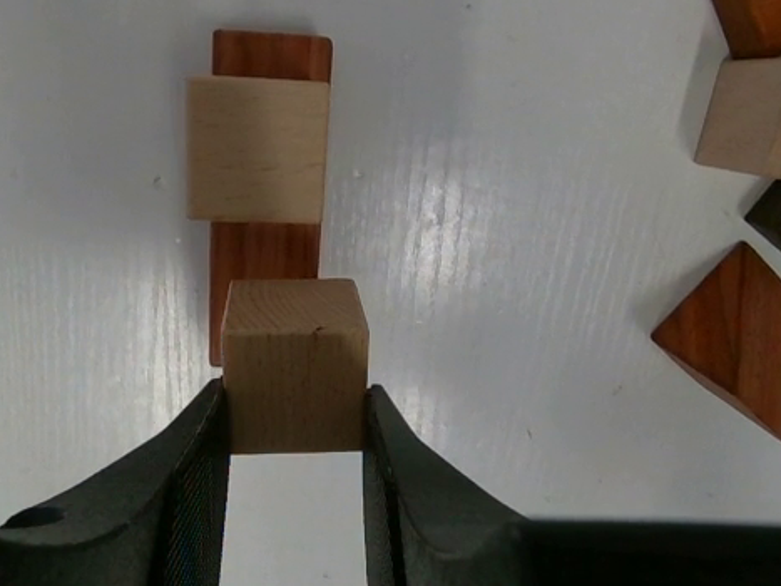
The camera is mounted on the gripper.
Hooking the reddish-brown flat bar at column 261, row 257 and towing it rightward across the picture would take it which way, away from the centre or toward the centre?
toward the centre
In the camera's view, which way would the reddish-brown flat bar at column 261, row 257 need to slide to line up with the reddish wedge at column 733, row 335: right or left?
right
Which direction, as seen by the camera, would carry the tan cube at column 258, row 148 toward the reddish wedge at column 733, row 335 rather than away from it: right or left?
right
